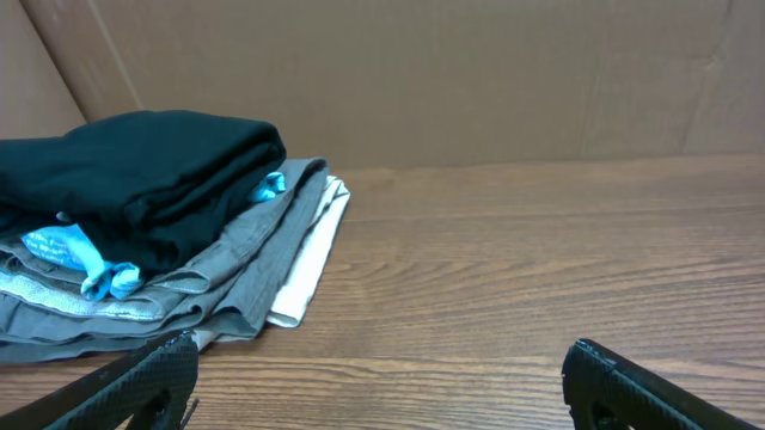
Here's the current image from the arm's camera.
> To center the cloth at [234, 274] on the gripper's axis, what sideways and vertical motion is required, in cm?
12.3 centimetres to the left / 11.2 centimetres down
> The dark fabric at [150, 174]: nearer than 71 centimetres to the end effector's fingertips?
yes
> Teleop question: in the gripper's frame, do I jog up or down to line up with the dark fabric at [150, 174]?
down
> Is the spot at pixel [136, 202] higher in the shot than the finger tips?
yes
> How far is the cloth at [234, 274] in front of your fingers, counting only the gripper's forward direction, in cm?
19.6 centimetres
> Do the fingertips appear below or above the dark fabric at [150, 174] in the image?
below
